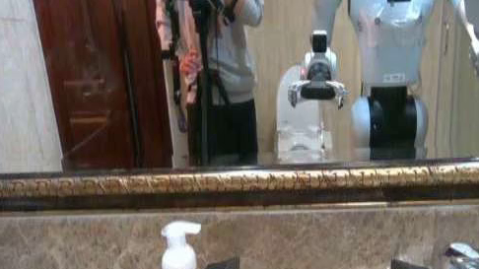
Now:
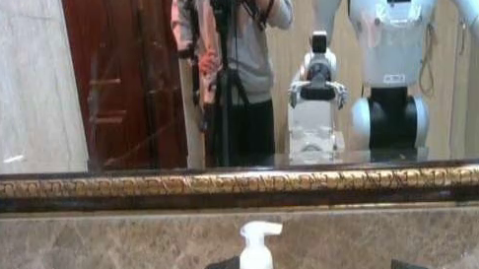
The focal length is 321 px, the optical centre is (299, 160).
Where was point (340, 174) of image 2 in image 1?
[272, 176]
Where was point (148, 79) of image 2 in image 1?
[130, 79]
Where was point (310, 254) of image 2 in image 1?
[248, 254]
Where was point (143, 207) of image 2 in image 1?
[84, 207]
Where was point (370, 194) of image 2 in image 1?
[303, 195]
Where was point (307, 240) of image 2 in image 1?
[244, 240]
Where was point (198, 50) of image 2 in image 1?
[178, 51]
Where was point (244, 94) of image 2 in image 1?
[225, 94]
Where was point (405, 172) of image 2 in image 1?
[336, 174]
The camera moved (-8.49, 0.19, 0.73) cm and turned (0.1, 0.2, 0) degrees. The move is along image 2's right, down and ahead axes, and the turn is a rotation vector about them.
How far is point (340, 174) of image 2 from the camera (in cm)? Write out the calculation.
In image 1: (272, 176)
Lens distortion: small
Without the rotation = (272, 176) rotated by (-0.1, -0.2, 0) degrees = (271, 177)
Shift in x = 271 - 340 = -69 px
Pixels from centre = 271 - 299 = -28 px
Depth = (focal length * move right - pixels from centre * move ahead) / shift = (321 * (-8.49) - (-28) * 0.73) / (-69) = (-2725.29 - (-20.44)) / (-69) = -2704.85 / (-69) = 39.2 cm
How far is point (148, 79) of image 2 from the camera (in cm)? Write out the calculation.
In image 1: (130, 79)
Lens distortion: small, but non-square pixels can throw off triangulation
Estimated depth ~ 149.4 cm
